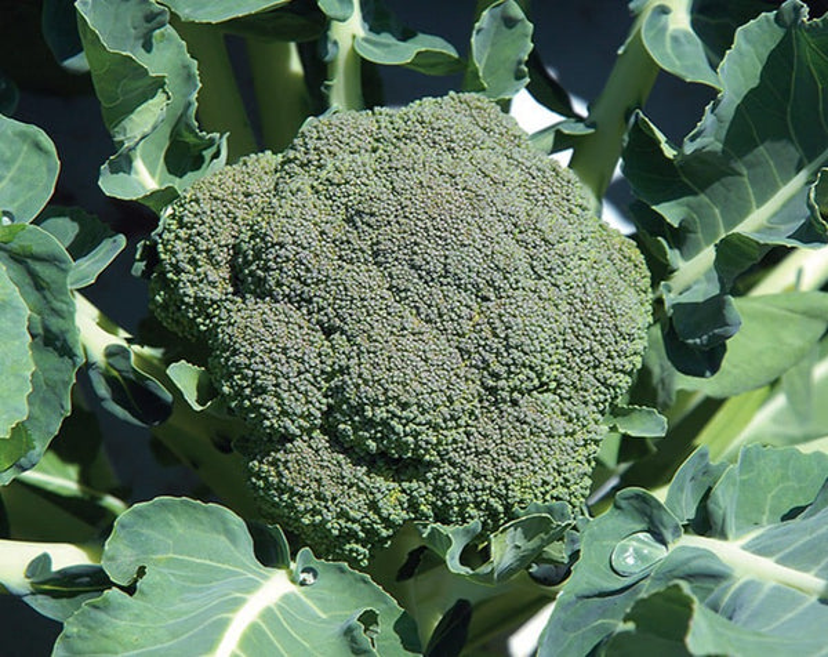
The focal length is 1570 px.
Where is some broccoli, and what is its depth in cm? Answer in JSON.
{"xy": [407, 322], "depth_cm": 46.8}
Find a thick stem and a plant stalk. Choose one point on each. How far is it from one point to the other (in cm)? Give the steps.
Thick stem: at (182, 423), depth ≈ 52.0 cm
Plant stalk: at (614, 113), depth ≈ 53.1 cm
Difference across the image ≈ 17.8 cm
Depth difference = 53.1 - 52.0 = 1.1 cm
Straight-line distance = sqrt(difference across the image^2 + depth difference^2) = sqrt(17.8^2 + 1.1^2) = 17.8 cm
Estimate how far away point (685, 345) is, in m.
0.510
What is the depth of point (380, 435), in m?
0.471
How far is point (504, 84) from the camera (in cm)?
51.0
